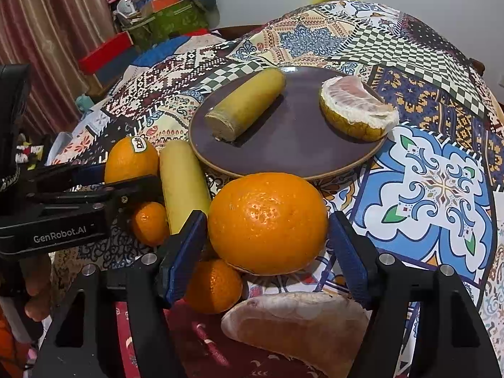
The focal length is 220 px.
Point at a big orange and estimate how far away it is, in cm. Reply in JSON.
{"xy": [267, 220], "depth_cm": 9.8}
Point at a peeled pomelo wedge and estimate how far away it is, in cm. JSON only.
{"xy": [347, 105], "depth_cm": 17.5}
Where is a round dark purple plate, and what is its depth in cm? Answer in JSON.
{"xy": [293, 139], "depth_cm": 19.7}
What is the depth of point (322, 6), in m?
0.405
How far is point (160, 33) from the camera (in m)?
1.186
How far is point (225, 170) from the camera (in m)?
0.159
